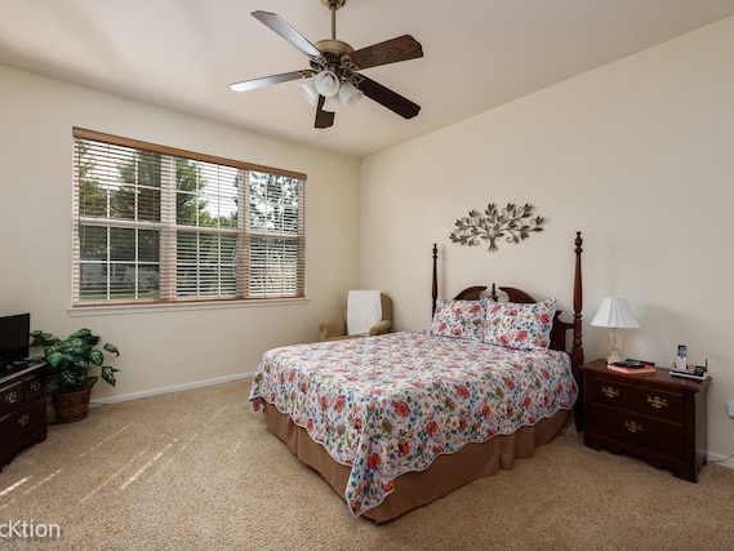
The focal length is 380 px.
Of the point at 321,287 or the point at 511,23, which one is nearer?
the point at 511,23

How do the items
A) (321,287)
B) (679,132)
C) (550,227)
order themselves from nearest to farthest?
(679,132) < (550,227) < (321,287)

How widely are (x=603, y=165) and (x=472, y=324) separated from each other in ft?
5.57

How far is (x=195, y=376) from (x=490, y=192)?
11.9 feet

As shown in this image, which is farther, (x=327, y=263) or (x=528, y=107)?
(x=327, y=263)

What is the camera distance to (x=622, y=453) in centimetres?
265

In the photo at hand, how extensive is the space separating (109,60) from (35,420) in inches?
107

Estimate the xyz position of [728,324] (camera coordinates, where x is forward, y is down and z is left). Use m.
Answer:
(2.50, 0.32, -2.35)

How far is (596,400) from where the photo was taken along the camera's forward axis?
2.70 meters

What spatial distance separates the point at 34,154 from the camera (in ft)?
10.2

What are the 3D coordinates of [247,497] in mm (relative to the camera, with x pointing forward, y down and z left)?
(2092, 1239, 672)

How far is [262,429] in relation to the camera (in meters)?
3.00

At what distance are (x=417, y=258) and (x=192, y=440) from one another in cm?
301

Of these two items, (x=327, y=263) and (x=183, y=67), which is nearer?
(x=183, y=67)

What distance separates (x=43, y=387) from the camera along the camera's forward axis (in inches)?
109

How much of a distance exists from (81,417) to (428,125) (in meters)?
4.34

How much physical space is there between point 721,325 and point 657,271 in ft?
1.62

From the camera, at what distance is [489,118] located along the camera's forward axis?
12.6 ft

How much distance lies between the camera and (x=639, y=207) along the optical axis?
288 cm

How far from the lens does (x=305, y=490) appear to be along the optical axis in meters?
2.16

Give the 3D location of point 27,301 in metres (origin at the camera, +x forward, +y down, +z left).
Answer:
(3.08, 0.21, 2.82)

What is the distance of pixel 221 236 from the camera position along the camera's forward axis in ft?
13.8

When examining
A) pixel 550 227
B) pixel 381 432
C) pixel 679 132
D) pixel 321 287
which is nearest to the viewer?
pixel 381 432
